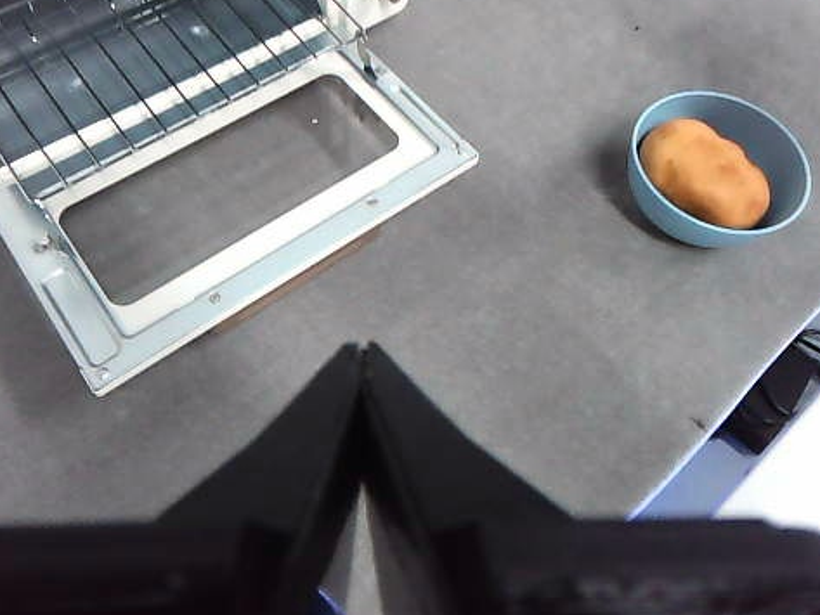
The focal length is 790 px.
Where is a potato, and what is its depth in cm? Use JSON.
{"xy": [706, 175], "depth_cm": 54.0}
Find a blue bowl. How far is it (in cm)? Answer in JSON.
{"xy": [741, 122], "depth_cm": 57.6}
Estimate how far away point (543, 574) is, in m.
0.052
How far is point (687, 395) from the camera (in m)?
0.507
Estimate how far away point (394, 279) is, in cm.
54.1
